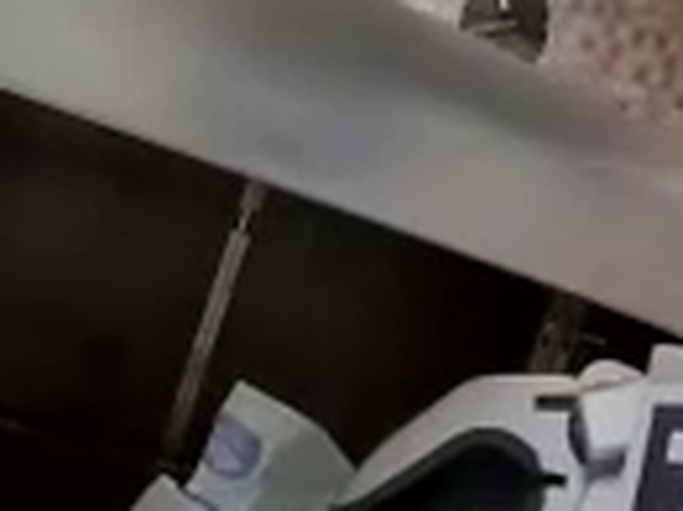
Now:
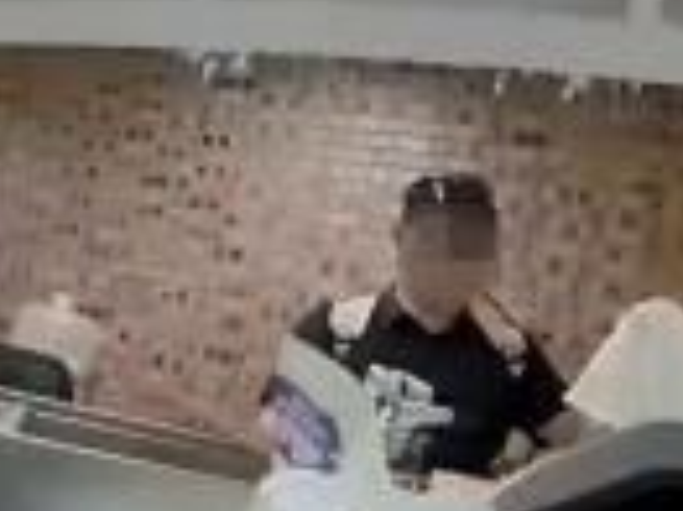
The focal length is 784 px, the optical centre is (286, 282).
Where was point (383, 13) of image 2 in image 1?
out of view
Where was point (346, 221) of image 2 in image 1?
hidden
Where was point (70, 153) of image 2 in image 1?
out of view
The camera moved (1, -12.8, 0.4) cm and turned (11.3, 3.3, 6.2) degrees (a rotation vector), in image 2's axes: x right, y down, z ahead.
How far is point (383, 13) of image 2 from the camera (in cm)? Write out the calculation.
Same point in image 1: out of view, so can't triangulate
Depth ≈ 273.8 cm
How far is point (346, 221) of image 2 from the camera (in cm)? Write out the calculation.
Same point in image 1: hidden, so can't triangulate
Depth ≈ 259.2 cm
